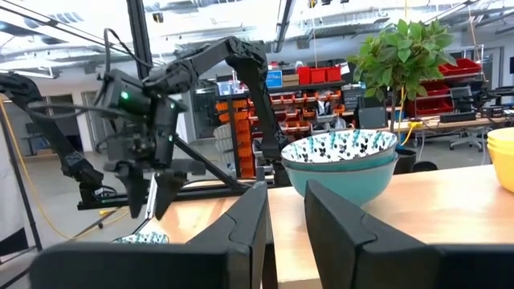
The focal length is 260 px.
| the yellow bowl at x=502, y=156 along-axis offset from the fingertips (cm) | 15.3 |
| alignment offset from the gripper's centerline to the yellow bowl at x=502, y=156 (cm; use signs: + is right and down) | (+24.5, +4.8) |
